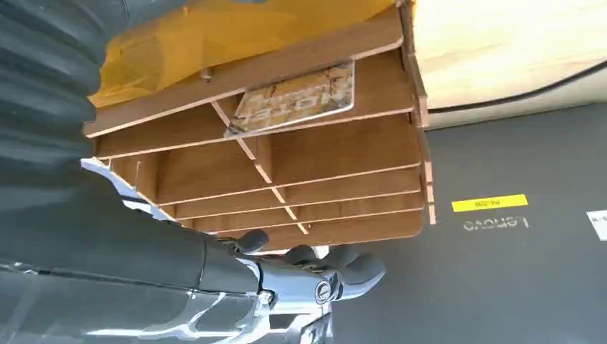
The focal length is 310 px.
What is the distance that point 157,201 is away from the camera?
247 millimetres

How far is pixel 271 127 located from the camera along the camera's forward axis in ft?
0.394

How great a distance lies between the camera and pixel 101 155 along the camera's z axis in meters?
0.203

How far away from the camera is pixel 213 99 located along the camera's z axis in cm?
15.9

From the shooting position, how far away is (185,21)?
16.1cm
